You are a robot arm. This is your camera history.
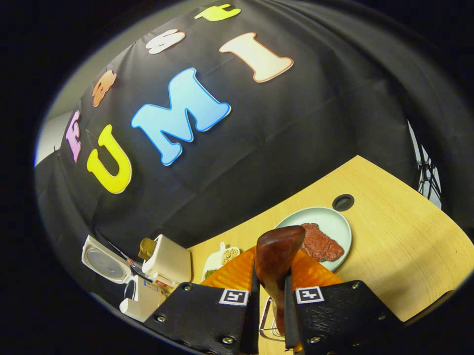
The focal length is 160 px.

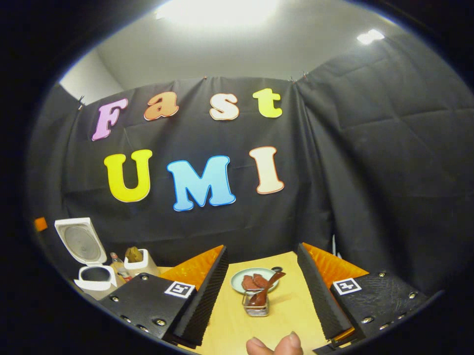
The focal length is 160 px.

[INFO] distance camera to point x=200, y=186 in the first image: 62.4 centimetres
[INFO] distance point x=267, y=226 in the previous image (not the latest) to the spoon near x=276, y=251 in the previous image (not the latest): 37.4 centimetres
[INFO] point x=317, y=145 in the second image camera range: 90.8 centimetres
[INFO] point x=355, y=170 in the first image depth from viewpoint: 35.8 centimetres
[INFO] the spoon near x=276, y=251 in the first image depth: 7.5 centimetres
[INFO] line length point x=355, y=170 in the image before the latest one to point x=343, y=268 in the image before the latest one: 31.5 centimetres
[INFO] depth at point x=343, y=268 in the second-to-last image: 18.0 centimetres
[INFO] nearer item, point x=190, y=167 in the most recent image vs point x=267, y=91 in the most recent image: point x=190, y=167 in the most recent image
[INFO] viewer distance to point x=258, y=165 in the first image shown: 57.3 centimetres
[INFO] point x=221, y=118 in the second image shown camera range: 93.3 centimetres
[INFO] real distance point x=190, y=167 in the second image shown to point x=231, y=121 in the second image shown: 40.7 centimetres
